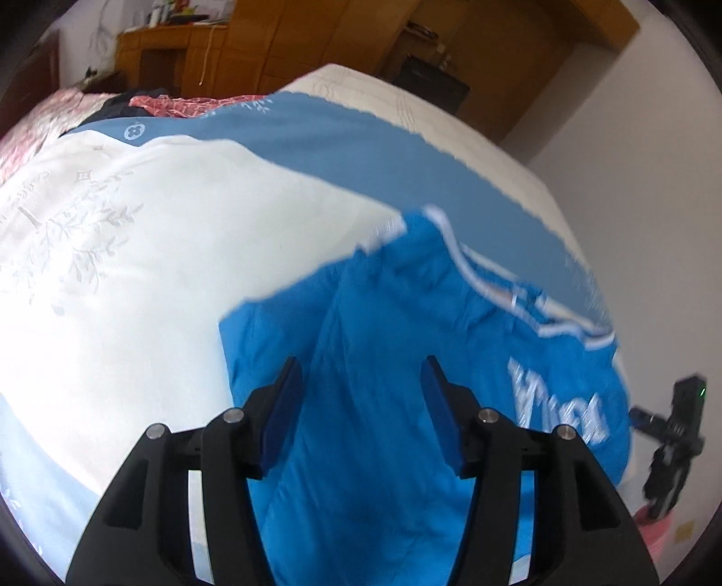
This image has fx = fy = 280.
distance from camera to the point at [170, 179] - 19.7 centimetres.
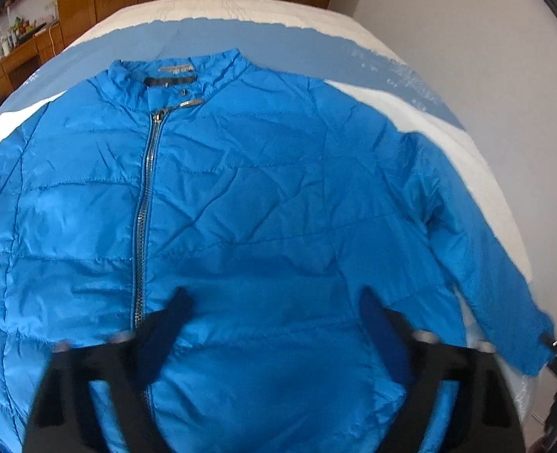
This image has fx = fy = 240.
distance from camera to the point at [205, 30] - 30.5 centimetres.
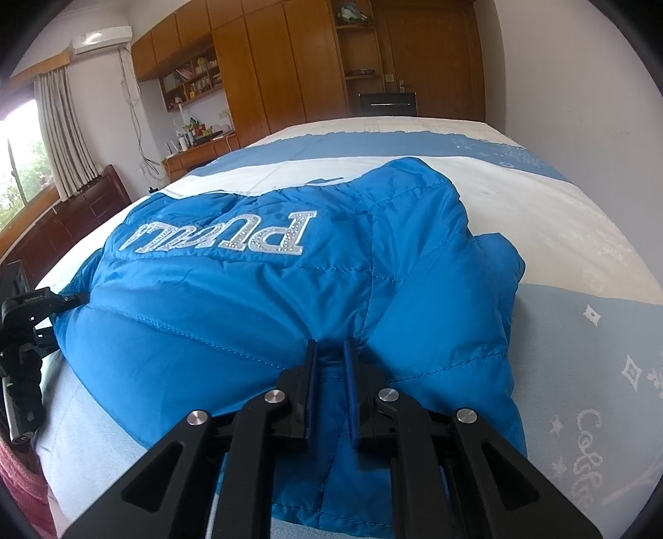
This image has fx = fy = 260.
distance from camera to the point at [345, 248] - 15.9 centimetres.
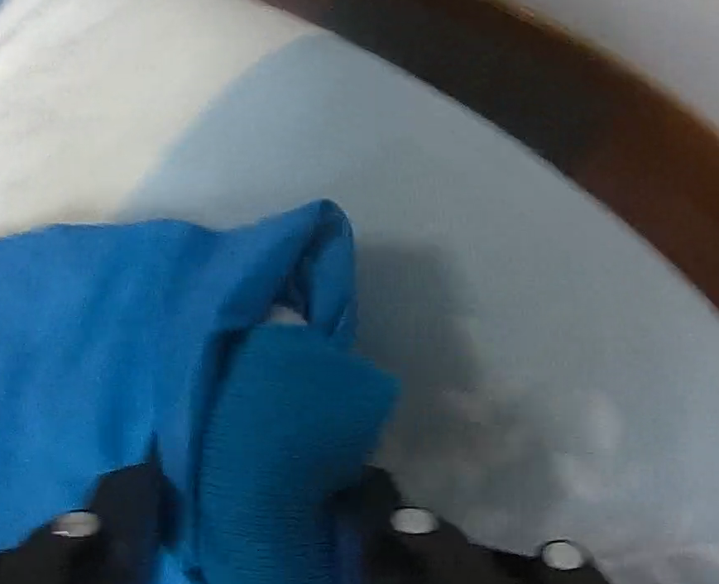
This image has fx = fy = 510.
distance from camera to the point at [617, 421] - 11.0 centimetres.
